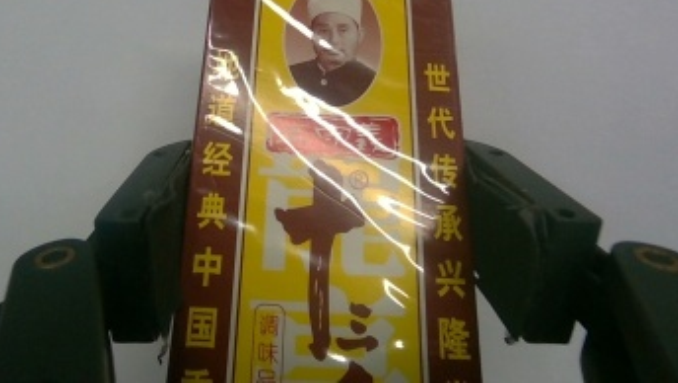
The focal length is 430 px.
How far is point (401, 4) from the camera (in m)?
0.098
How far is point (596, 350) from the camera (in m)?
0.065
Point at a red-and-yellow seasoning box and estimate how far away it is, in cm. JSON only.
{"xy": [328, 267], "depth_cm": 8.2}
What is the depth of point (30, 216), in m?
0.145
